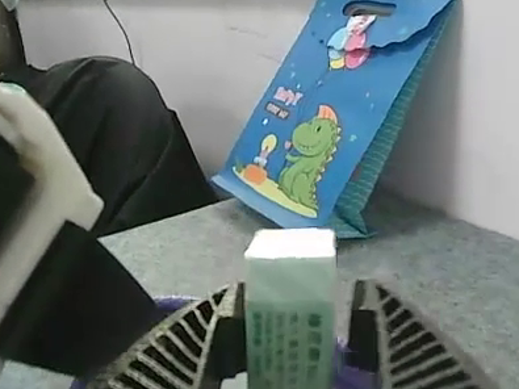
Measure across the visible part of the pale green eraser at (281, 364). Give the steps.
True span ≈ 1.7 cm
Opposite edges: (246, 364), (333, 364)
Span in pixels = 333 - 246 = 87 px
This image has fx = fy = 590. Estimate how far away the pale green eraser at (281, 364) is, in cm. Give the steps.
Depth = focal length · true span / span in pixels = 590 · 1.7 / 87 = 11.5 cm
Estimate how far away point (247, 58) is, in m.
0.89
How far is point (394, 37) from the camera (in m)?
0.56
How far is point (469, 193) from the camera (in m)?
0.59
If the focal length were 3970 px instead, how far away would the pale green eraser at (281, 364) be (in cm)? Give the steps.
Depth = focal length · true span / span in pixels = 3970 · 1.7 / 87 = 77.6 cm
